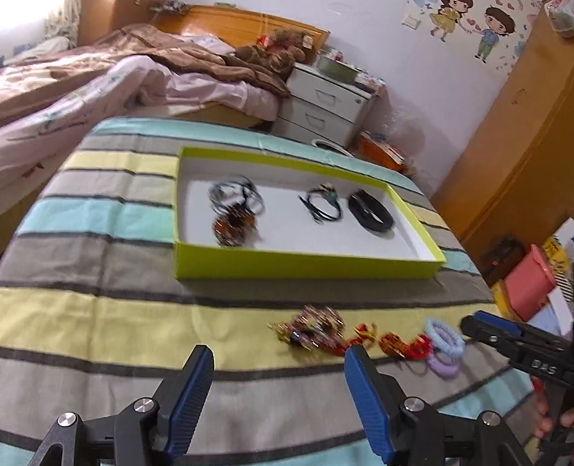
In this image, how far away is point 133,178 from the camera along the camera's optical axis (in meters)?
0.250

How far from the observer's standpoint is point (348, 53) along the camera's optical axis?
4.712ft

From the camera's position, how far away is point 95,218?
191 mm

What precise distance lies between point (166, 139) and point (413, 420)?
37.9 cm

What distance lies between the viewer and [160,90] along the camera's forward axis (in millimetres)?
710

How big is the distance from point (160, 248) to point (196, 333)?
0.251 ft

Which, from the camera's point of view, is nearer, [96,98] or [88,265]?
[88,265]

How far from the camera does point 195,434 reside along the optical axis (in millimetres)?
112

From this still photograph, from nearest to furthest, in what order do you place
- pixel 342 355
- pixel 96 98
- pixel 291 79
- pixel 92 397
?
pixel 92 397 → pixel 342 355 → pixel 96 98 → pixel 291 79

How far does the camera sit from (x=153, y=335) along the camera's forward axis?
146 millimetres

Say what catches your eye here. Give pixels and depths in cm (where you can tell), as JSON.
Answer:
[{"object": "black cord bracelet", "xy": [323, 203]}, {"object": "bed", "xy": [58, 92]}, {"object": "lime-green tray", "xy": [307, 268], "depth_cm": 21.4}, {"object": "black band", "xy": [370, 212]}, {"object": "wooden wardrobe", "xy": [556, 119]}, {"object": "beaded bracelet", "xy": [314, 325]}]

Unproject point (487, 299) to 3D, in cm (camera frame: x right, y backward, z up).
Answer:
(29.9, -32.5, -8.5)

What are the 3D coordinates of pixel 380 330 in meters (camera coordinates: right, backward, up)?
(0.079, -0.214, -0.080)

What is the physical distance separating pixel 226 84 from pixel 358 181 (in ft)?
2.812

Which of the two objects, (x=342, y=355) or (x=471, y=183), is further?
(x=471, y=183)

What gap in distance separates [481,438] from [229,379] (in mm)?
136

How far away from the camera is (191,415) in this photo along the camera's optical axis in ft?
0.239

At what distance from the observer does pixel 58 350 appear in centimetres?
10.9
